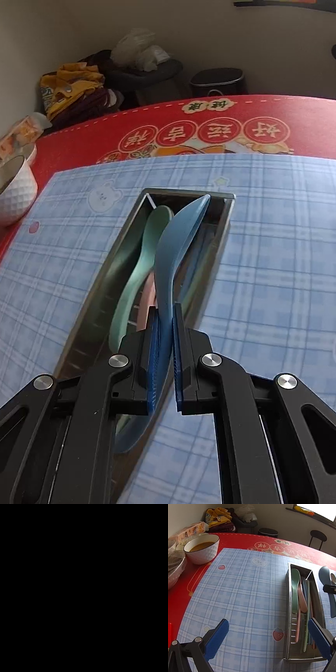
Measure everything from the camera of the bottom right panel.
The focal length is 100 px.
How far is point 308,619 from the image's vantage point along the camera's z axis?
0.674 ft

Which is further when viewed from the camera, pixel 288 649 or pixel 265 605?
pixel 265 605

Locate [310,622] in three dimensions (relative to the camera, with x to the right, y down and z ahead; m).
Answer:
(0.065, 0.040, 0.092)

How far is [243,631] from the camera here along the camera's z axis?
19.6 centimetres

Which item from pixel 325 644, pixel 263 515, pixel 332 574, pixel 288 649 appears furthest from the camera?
pixel 263 515

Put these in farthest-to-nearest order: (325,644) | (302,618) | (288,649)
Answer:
(302,618) > (288,649) > (325,644)

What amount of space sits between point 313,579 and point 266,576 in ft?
0.502

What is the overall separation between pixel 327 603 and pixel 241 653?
11.54 inches

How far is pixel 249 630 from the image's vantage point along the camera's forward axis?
0.199m

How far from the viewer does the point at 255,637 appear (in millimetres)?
189

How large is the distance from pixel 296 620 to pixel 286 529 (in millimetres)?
1199

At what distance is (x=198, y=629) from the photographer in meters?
0.190

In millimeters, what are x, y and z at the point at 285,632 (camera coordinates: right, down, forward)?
(68, 94, 182)

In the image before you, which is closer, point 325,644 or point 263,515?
point 325,644

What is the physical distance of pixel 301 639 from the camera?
0.182m

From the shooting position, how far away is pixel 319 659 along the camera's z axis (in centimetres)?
11.5

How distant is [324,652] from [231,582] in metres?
0.269

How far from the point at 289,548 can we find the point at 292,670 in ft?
1.672

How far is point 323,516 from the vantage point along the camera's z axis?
0.815 m

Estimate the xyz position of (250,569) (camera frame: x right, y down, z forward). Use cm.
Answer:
(-0.6, -6.0, 32.1)

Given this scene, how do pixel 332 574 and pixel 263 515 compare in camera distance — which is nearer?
pixel 332 574

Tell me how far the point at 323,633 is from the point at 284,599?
0.191 metres

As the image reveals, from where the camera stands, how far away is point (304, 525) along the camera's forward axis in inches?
36.04
